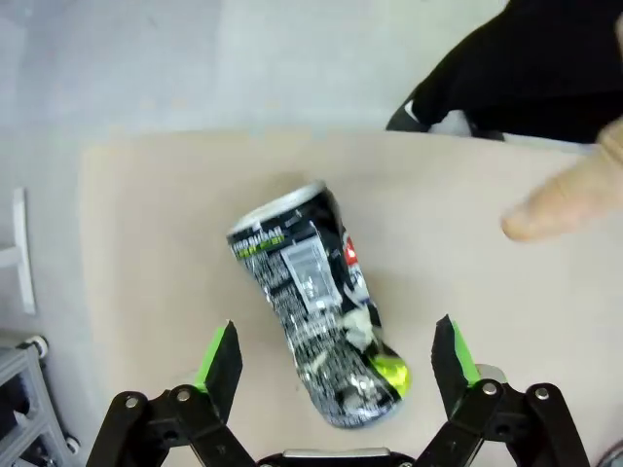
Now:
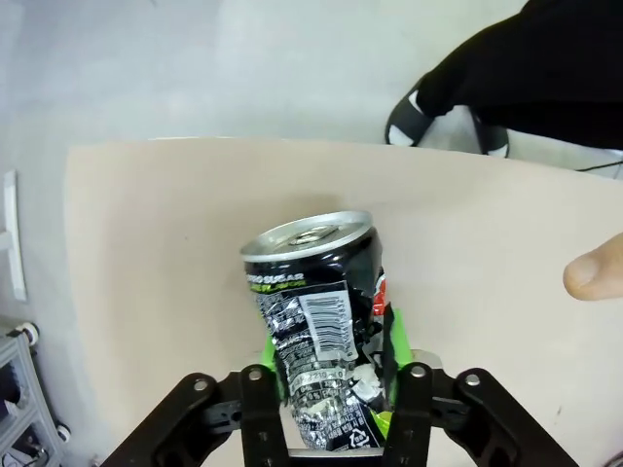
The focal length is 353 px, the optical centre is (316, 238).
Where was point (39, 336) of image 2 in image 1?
[48, 348]
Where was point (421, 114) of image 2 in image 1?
[417, 122]
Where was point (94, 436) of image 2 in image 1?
hidden
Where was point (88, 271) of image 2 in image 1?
[101, 253]
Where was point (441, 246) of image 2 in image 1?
[411, 222]
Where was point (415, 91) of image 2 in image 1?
[410, 101]
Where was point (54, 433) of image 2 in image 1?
[64, 445]
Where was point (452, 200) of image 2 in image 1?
[418, 181]
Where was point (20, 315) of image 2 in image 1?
[30, 328]
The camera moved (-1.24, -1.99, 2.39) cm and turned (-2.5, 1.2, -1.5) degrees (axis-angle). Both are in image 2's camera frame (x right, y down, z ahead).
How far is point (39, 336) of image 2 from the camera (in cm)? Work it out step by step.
Same point in image 1: (48, 348)
Lens distortion: too large to triangulate
Depth by eye ≈ 104.7 cm
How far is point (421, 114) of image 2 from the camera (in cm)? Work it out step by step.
Same point in image 1: (417, 122)
Lens distortion: too large to triangulate
Depth by eye ≈ 91.4 cm
